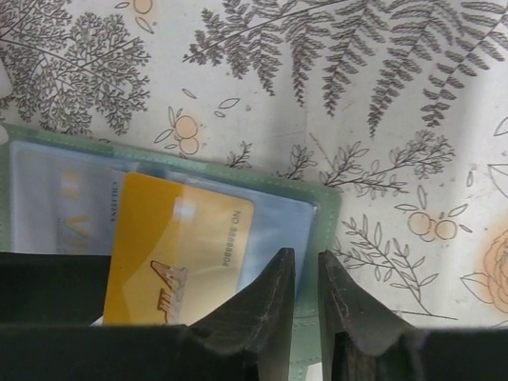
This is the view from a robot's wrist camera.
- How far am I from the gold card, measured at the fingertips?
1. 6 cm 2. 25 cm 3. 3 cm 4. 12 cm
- 1. 6 cm
